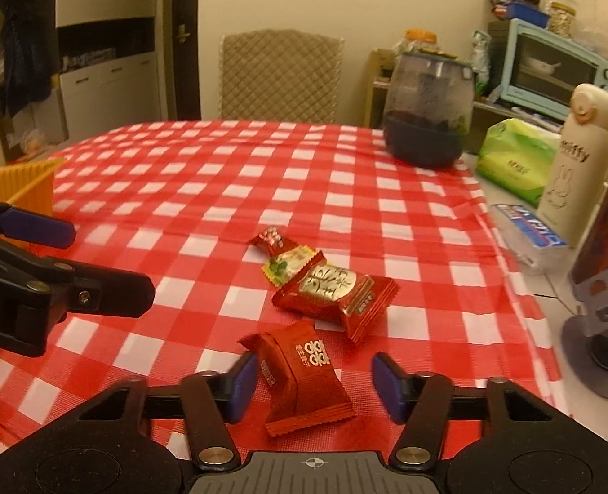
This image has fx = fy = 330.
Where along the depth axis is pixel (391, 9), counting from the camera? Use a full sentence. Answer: The distance from the camera to pixel (391, 9) is 1.043 m.
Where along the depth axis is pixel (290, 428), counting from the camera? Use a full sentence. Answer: The distance from the camera to pixel (290, 428) is 0.144 m.
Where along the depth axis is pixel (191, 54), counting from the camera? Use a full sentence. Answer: The distance from the camera to pixel (191, 54) is 2.761 m.
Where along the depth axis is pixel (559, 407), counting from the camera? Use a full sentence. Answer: The distance from the camera to pixel (559, 407) is 0.148 m.
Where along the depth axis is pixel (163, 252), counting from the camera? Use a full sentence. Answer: The distance from the camera to pixel (163, 252) is 0.269 m.
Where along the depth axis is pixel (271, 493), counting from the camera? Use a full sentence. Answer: The distance from the camera to pixel (271, 493) is 0.044 m.
